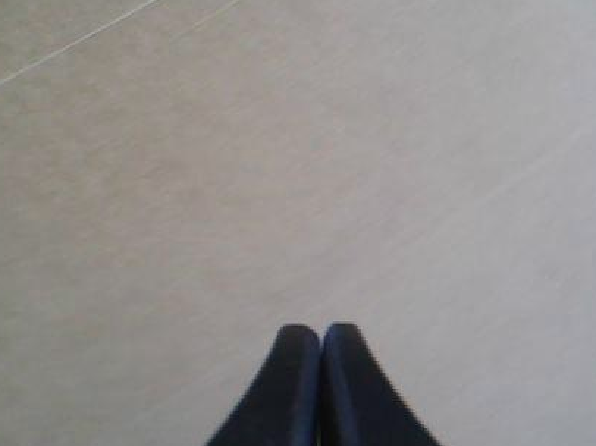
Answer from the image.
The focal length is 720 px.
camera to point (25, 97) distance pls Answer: 32.6 cm
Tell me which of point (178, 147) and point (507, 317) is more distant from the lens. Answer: Point (178, 147)
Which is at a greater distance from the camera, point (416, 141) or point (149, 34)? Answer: Point (149, 34)
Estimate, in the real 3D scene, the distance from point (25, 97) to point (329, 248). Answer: 15.8 cm
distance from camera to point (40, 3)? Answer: 35.4 cm
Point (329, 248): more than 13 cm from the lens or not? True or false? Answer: True
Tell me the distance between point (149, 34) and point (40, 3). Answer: 6.2 cm
